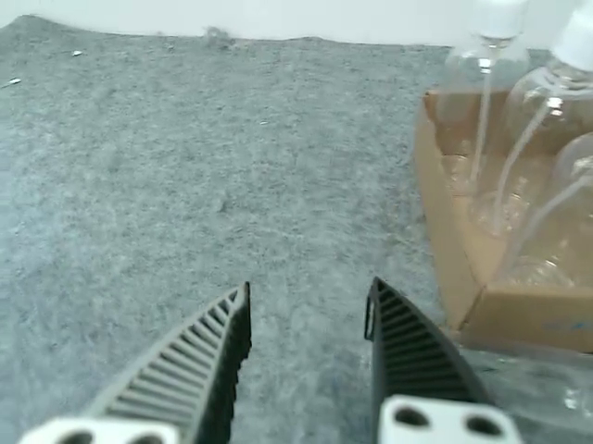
- measured depth of pixel (x=323, y=201): 11.2 inches
- distance between pixel (x=280, y=135) and pixel (x=404, y=18): 9.8 inches
- farther from lens, pixel (x=158, y=119) or pixel (x=404, y=18): pixel (x=404, y=18)
- deeper of pixel (x=280, y=135) and pixel (x=172, y=84): pixel (x=172, y=84)
- measured depth of pixel (x=446, y=39): 18.6 inches
- pixel (x=309, y=59) observed depth: 17.5 inches
- 3D dist pixel (x=172, y=84) to pixel (x=309, y=59): 5.7 inches
- pixel (x=158, y=119) to pixel (x=323, y=201) straight line: 7.2 inches
